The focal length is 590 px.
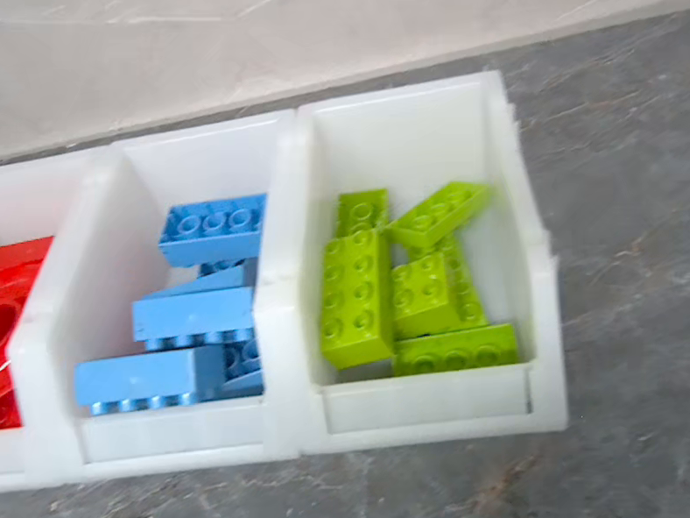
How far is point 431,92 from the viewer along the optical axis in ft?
1.074

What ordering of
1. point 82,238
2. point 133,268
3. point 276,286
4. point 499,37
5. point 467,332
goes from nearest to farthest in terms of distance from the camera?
point 276,286
point 467,332
point 82,238
point 133,268
point 499,37

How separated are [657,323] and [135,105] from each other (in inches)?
18.57

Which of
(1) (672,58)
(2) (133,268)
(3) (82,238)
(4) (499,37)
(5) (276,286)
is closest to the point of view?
(5) (276,286)

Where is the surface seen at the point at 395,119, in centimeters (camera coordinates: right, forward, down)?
(3.0, 34.0, -7.6)

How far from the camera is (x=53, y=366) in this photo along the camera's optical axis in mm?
288

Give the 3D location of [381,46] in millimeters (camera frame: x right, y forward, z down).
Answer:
(33, 515, -176)

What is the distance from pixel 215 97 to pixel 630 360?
0.416m

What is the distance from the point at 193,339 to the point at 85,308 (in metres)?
0.060

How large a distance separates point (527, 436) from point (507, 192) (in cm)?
11.0

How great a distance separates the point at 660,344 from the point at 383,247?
14.9 cm

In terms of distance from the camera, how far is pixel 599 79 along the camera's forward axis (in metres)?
0.423

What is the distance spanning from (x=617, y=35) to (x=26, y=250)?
0.456 m

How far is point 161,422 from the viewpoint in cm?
28.2

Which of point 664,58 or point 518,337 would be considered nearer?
point 518,337

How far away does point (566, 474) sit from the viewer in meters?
0.263

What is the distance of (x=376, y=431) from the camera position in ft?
0.862

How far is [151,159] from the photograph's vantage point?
367mm

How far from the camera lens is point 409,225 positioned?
1.144 ft

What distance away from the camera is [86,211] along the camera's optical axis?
337 mm

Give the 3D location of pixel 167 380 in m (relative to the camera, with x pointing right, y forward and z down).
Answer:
(-0.081, 0.280, 0.053)

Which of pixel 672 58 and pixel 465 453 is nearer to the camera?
pixel 465 453
